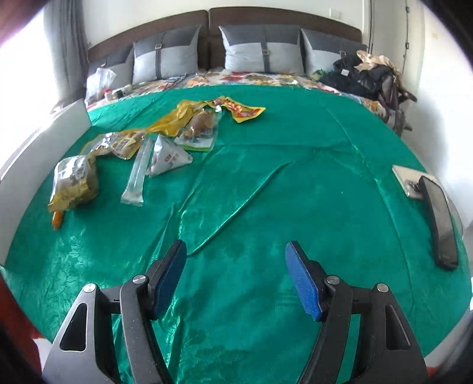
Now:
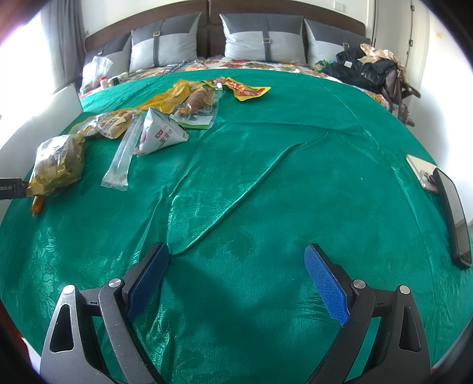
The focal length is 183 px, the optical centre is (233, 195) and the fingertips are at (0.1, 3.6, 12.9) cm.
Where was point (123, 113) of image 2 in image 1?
[132, 134]
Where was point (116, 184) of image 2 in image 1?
[133, 200]
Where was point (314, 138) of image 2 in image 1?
[302, 156]
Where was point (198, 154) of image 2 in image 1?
[202, 175]
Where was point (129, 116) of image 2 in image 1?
[138, 137]
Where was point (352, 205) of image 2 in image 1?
[330, 216]
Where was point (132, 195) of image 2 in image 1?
[147, 210]
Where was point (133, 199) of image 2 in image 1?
[149, 213]
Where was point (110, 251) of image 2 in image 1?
[131, 255]
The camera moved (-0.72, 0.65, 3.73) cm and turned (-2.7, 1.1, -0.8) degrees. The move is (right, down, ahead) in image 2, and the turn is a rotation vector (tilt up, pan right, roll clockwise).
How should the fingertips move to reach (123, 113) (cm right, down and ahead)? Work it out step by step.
Same point in image 1: (132, 134)
Lens distortion: too large to triangulate
Estimated depth ≈ 22.7 cm
Right of the camera ≈ -17.3 cm
Down from the camera ≈ -12.9 cm
From the fingertips = (right, down, depth) - fingertips = (-17.3, -12.9, 22.7) - (0.1, 3.6, 12.9) = (-17.4, -16.5, 9.8) cm
Between the fingers? no
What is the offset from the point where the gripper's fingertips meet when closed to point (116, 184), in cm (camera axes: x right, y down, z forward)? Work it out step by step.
Same point in image 1: (133, 200)
Lens distortion: too large to triangulate
Estimated depth ≈ 14.9 cm
Right of the camera ≈ -11.3 cm
Down from the camera ≈ -1.1 cm
From the fingertips = (right, down, depth) - fingertips = (-11.3, -1.1, 14.9) - (0.1, 3.6, 12.9) = (-11.4, -4.7, 2.0) cm
Between the fingers? no
